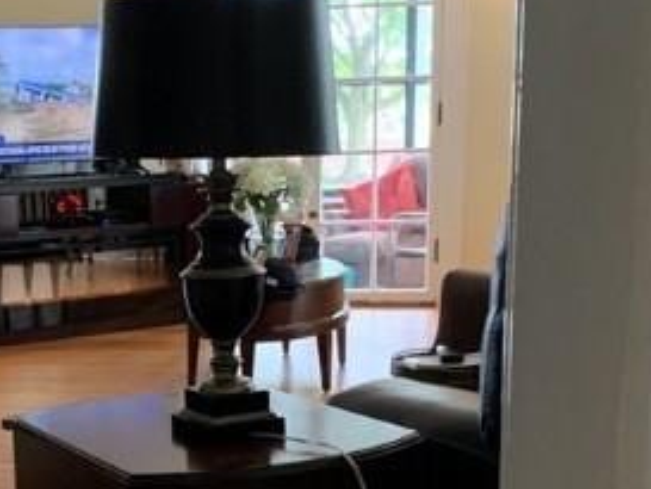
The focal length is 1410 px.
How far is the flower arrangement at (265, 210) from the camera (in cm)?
547.7
